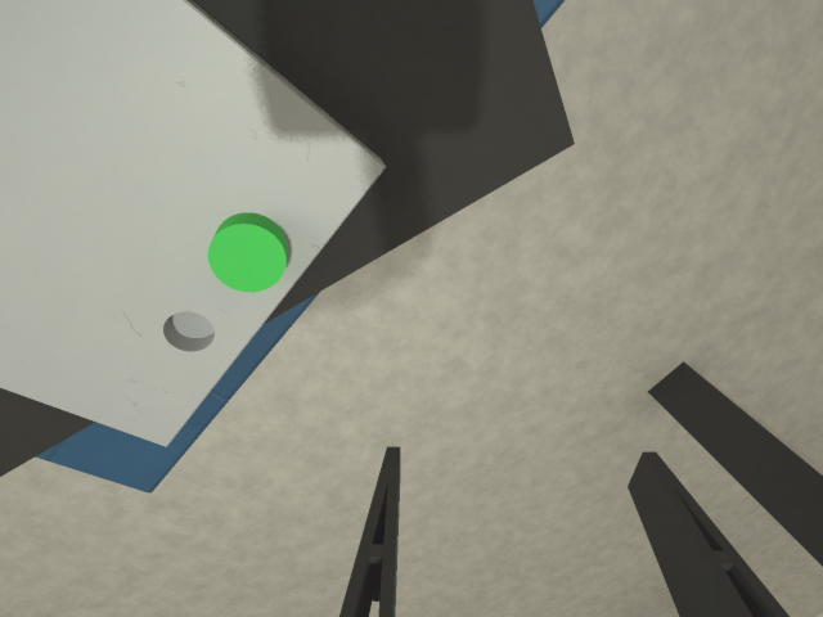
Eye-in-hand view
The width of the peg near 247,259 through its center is 1.9 cm.
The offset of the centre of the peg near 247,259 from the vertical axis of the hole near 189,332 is 3.3 cm.
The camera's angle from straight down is 32 degrees.
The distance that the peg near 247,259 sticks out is 0.9 cm.
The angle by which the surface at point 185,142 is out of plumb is 90 degrees.
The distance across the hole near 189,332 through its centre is 1.4 cm.
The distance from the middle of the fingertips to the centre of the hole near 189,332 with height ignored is 9.3 cm.
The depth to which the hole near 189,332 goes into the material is 0.7 cm.
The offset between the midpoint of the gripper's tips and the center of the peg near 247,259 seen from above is 8.6 cm.
